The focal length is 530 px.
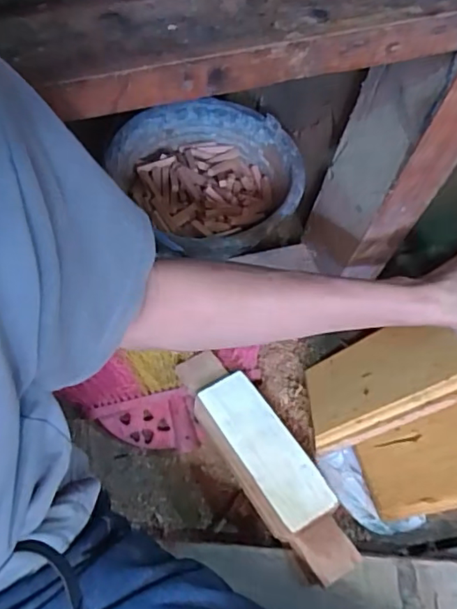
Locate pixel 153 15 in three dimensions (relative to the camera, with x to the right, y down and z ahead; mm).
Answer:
(-48, -182, 314)

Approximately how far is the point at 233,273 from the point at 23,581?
0.282m

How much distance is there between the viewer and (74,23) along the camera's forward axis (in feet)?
0.981

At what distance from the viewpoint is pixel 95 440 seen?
0.649 metres

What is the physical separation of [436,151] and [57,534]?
433 mm

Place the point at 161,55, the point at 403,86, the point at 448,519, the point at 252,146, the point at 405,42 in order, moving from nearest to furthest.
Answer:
1. the point at 161,55
2. the point at 405,42
3. the point at 403,86
4. the point at 448,519
5. the point at 252,146

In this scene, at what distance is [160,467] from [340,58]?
1.604ft

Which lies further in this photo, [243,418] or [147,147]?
[147,147]

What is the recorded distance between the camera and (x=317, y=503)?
563 millimetres

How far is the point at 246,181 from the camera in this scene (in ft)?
2.343

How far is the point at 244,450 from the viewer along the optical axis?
0.592 meters

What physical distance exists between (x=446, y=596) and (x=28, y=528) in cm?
40.7

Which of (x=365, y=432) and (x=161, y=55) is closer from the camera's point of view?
(x=161, y=55)

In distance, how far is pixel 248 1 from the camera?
325 mm

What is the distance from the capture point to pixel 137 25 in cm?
30.9

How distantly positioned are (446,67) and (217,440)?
16.62 inches

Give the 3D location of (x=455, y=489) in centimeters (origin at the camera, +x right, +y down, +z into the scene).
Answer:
(20.9, 17.3, 56.2)

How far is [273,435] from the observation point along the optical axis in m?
0.604

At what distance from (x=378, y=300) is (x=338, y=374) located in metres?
0.204

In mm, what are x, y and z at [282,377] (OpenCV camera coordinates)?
(61, 88, 687)

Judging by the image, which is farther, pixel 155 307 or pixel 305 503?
pixel 305 503

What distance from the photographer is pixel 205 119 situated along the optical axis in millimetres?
720

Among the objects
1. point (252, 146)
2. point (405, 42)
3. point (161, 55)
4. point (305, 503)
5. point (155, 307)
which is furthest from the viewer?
point (252, 146)
